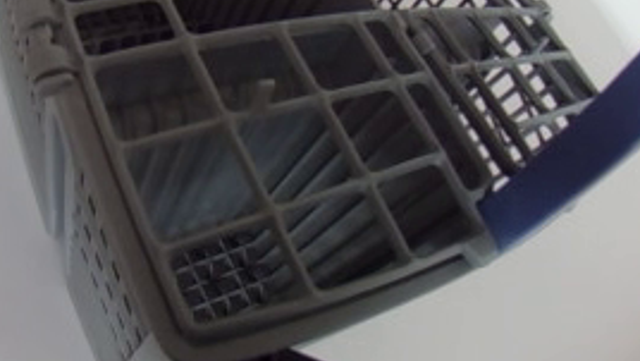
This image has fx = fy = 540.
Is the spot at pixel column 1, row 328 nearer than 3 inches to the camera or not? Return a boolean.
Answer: False
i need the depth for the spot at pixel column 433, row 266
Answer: 4.0 inches.
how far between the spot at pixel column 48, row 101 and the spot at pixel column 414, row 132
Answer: 2.8 inches.
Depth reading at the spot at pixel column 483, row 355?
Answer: 9.5 inches.
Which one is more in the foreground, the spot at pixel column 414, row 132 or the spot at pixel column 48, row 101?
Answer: The spot at pixel column 48, row 101.
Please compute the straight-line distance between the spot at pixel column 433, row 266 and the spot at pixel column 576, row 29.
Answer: 18.1 inches.
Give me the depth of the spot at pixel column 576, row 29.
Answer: 18.4 inches.
